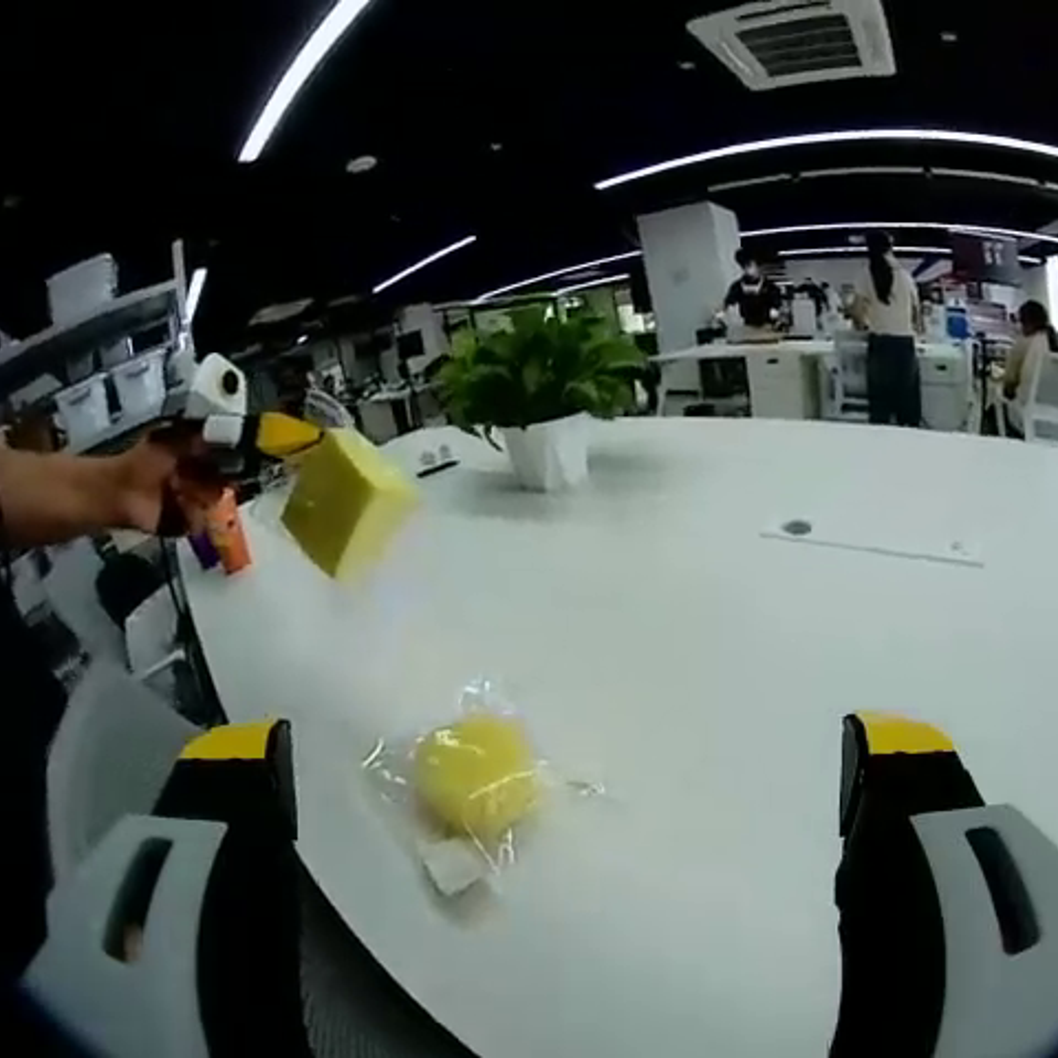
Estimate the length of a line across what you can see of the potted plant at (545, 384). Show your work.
Real span: about 25.5 cm
Edges: (502, 433), (600, 323)
Span in pixels = sqrt((600 - 502)^2 + (433 - 323)^2) = 147 px
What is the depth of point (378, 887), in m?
0.204
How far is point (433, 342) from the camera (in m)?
5.564
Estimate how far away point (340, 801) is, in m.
0.272
